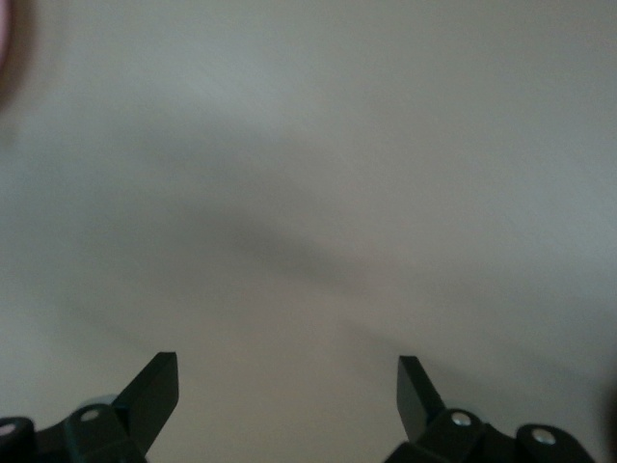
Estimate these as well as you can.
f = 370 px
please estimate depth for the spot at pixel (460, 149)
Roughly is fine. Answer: Depth: 0.25 metres.
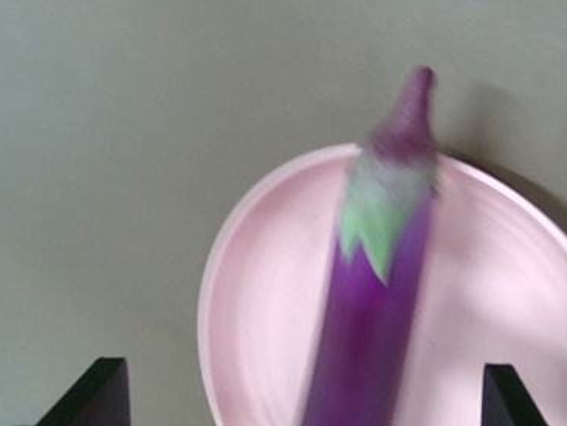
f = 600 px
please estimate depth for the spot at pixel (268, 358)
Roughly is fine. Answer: Depth: 0.31 metres.
